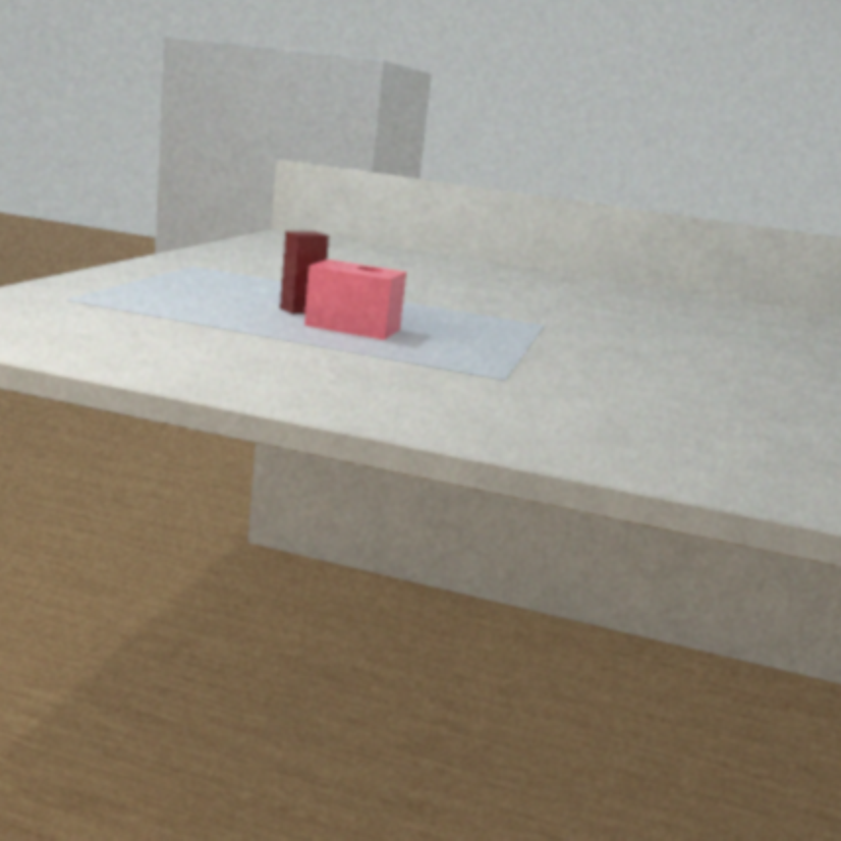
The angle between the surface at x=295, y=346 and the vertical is 89 deg.
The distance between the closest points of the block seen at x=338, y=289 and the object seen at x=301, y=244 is 1.2 centimetres.
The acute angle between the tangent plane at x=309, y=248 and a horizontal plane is 90 deg.
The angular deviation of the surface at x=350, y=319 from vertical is 0 deg.
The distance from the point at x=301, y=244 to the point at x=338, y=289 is 9.6 centimetres.
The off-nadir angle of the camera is 72 deg.
